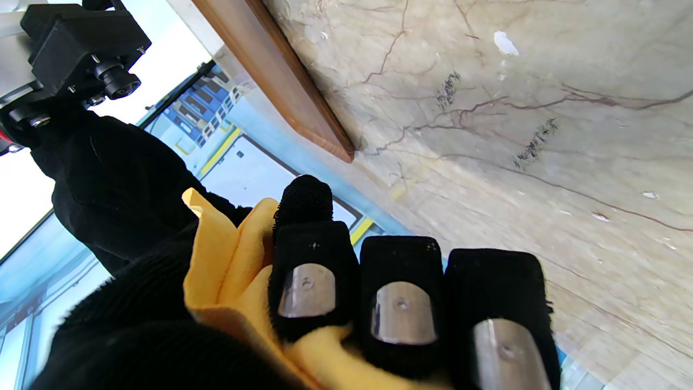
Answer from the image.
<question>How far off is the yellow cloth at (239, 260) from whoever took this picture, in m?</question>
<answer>0.117 m</answer>
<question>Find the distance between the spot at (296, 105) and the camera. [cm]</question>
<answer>42.3 cm</answer>
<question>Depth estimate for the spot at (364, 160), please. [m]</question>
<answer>0.403 m</answer>
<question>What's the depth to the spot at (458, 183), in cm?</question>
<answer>24.5 cm</answer>
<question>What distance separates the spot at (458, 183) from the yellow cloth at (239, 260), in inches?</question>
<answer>7.6 in</answer>
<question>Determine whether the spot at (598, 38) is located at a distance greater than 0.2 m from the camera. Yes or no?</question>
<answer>No</answer>
